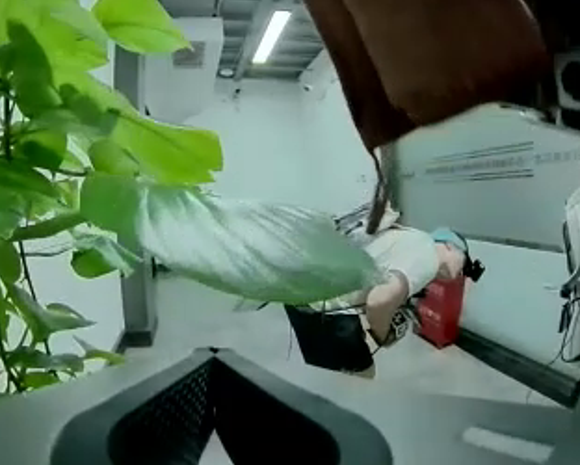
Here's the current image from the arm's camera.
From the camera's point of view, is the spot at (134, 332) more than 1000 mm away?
yes
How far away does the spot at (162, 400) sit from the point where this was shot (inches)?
Around 2.7 in.
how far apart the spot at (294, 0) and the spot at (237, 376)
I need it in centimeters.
It comes to 356.9 cm.
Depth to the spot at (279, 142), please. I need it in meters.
Its depth is about 4.397 m.
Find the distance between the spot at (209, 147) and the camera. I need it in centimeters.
The spot at (209, 147) sits about 24.4 cm away.
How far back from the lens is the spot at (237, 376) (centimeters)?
8.9 cm, roughly.
